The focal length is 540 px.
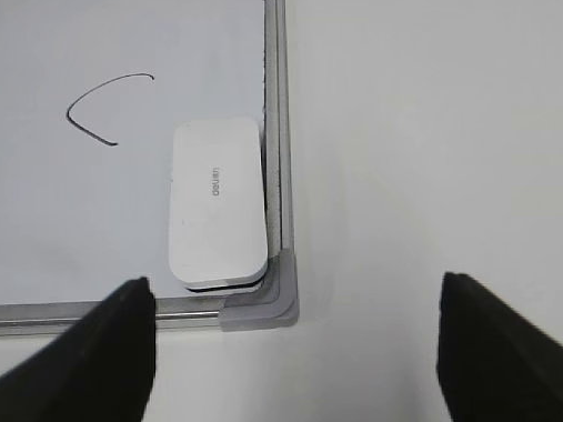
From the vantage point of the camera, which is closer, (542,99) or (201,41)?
(542,99)

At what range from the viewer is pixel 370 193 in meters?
0.367

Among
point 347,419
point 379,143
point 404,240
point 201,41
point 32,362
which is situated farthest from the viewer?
point 201,41

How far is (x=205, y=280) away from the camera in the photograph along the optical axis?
1.033 ft

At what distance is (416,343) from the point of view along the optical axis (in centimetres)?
30.7

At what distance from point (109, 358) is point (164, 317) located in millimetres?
226

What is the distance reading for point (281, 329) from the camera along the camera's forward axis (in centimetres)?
31.6

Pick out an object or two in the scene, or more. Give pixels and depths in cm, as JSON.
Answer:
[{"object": "eraser", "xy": [215, 200], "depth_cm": 36.2}]

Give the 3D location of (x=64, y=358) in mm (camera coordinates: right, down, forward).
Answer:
(-34, 23, 88)

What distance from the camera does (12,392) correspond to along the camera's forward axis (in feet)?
0.259

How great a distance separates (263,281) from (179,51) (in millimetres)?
235

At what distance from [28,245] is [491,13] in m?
0.408

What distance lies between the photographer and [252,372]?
303 mm

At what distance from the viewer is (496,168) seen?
37.2 centimetres

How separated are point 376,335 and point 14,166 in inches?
10.97

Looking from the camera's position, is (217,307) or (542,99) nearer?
(217,307)

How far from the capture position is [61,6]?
0.504 m

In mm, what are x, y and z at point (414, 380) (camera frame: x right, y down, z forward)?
(72, 91, 295)
